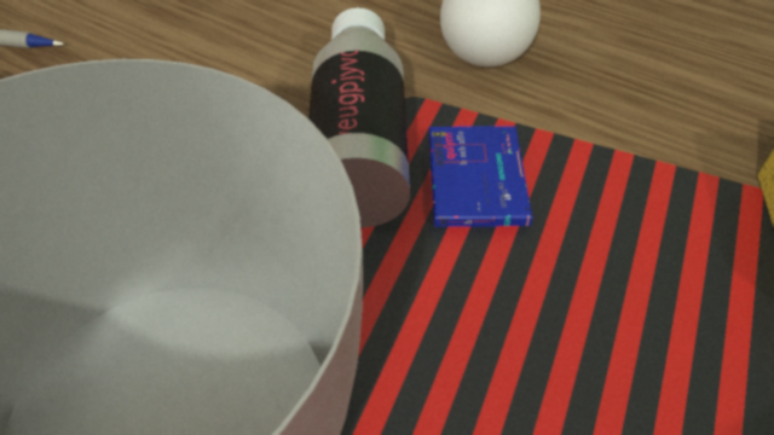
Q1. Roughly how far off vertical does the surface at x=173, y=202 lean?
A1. Around 10 degrees.

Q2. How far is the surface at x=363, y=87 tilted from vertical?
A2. Around 81 degrees.

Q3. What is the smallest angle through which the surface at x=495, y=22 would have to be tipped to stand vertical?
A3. Around 28 degrees.

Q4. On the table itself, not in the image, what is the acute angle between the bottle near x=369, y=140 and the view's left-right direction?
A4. Around 89 degrees.

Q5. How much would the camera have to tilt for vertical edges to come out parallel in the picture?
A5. Around 51 degrees.

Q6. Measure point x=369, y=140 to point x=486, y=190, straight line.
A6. Around 3 inches.

